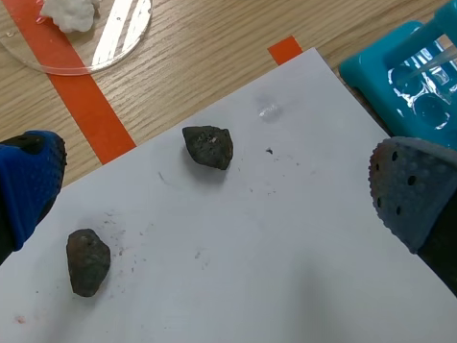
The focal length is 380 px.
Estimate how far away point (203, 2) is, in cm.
22.5
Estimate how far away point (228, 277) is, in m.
0.186
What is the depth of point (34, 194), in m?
0.097
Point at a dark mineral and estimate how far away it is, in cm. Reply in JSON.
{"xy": [87, 252], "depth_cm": 15.9}
